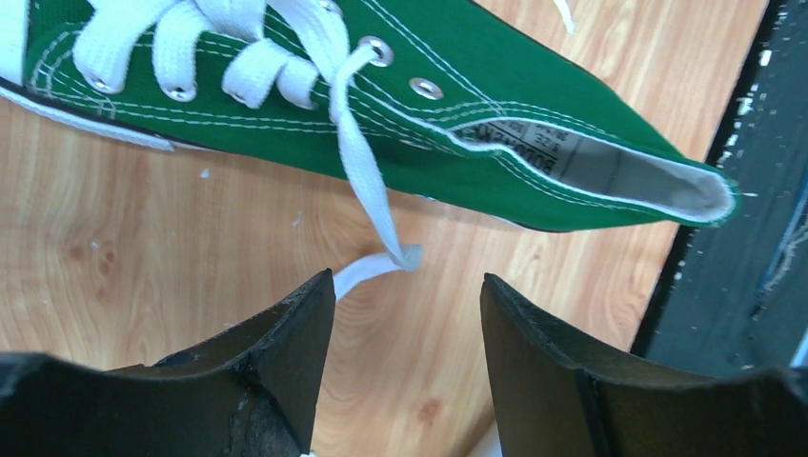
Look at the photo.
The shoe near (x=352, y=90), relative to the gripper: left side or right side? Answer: left
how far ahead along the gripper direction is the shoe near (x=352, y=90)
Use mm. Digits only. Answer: 12
